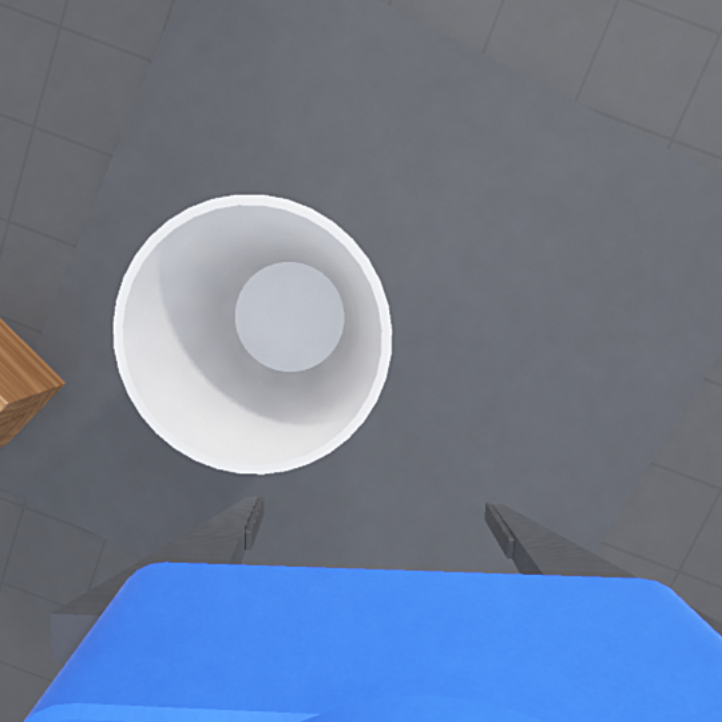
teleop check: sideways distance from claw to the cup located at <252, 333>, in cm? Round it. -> Estimate: 6 cm left.
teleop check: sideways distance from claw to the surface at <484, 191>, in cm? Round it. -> Estimate: 6 cm right.
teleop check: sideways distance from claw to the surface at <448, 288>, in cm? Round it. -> Estimate: 4 cm right.
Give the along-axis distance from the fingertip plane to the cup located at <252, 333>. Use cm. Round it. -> Approx. 12 cm.
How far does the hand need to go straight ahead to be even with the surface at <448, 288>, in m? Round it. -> 0.12 m or so.
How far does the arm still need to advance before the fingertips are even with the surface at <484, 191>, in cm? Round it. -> Roughly 12 cm.
